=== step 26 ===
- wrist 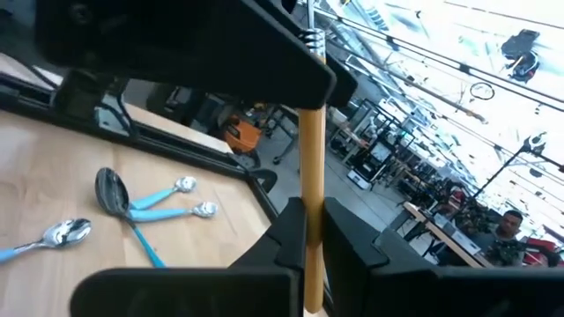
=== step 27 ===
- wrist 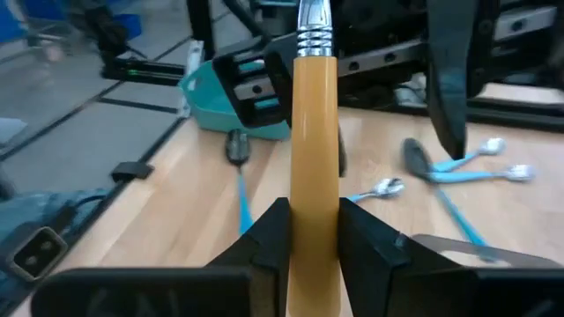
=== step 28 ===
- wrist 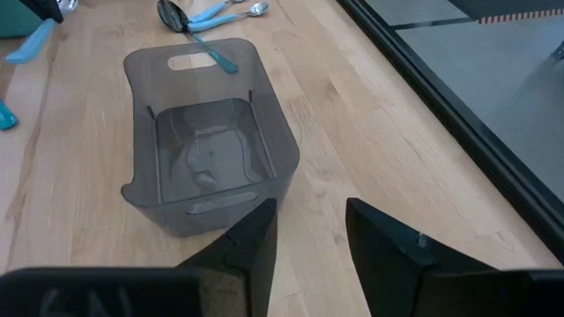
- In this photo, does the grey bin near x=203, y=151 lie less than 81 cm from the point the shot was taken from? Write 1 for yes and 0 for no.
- 1
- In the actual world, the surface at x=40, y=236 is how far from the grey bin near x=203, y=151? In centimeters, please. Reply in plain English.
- Looks like 17 cm.
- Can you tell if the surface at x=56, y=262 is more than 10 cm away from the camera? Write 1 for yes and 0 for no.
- 1
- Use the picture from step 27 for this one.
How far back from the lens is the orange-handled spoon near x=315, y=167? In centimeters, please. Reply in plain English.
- I'd estimate 9 cm.
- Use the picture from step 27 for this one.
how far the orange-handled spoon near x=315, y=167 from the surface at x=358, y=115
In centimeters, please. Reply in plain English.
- Just about 48 cm.
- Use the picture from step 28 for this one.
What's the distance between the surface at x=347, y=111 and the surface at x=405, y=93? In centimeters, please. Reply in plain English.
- About 10 cm apart.
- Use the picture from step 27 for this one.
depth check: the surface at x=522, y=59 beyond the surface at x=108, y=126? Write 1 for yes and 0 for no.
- 0
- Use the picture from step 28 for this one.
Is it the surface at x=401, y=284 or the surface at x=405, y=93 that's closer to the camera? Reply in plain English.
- I'd say the surface at x=401, y=284.
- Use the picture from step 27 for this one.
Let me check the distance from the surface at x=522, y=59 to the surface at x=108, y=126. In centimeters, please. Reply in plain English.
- ~241 cm
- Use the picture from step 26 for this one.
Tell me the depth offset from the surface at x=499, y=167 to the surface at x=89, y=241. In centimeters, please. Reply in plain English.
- Depth difference is -381 cm.
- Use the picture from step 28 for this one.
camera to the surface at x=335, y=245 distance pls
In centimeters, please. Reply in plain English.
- The depth is 27 cm.
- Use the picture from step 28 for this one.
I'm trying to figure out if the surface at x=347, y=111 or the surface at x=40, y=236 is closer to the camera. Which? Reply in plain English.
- The surface at x=40, y=236, I think.
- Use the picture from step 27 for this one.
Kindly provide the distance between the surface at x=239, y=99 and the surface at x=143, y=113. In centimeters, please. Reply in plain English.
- They're about 229 cm apart.
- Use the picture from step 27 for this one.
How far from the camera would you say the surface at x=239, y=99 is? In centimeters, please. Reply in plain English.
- Estimated at 19 cm.
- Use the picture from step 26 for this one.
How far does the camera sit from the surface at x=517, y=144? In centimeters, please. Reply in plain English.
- About 402 cm from the camera.
